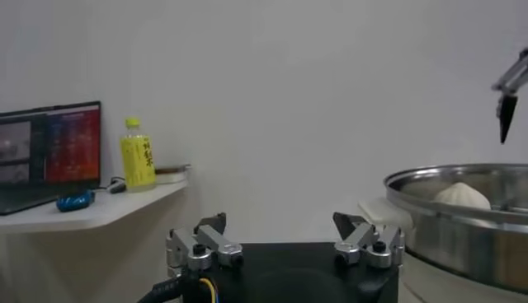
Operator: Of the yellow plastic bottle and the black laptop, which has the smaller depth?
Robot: The yellow plastic bottle
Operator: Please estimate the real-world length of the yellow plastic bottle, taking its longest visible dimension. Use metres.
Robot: 0.164 m
